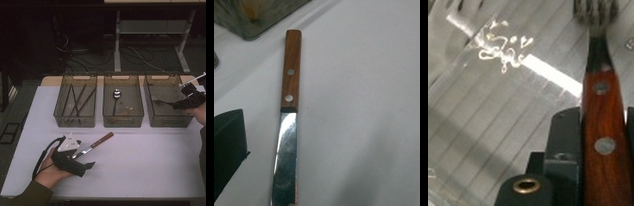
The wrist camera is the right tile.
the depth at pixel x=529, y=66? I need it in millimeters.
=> about 179 millimeters
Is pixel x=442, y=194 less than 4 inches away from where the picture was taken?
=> no
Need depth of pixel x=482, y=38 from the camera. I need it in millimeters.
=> about 187 millimeters
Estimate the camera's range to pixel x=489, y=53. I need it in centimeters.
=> about 18.4 centimeters
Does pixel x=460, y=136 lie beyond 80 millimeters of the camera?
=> yes
